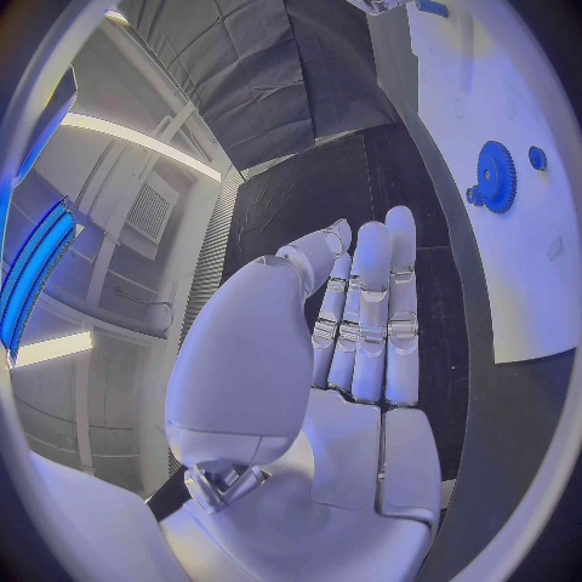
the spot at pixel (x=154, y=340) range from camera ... 61.8 in
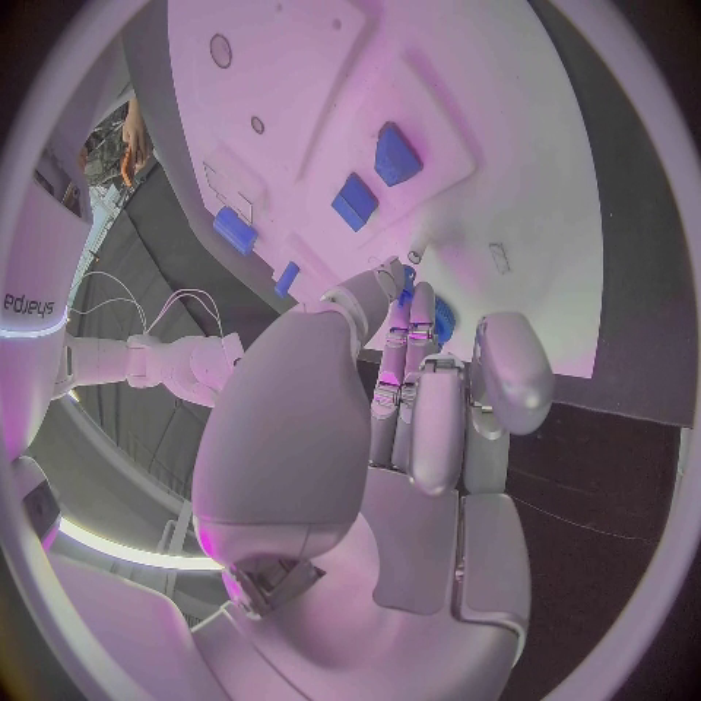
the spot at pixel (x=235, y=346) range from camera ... 12.6 in
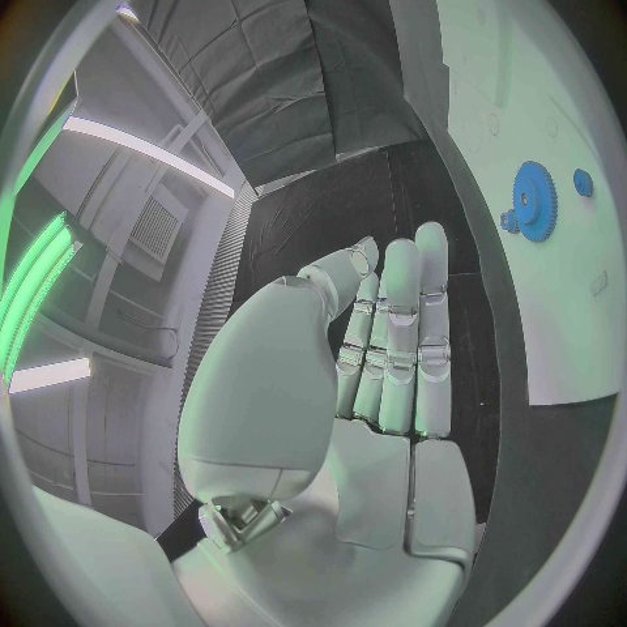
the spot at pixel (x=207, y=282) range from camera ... 70.2 in
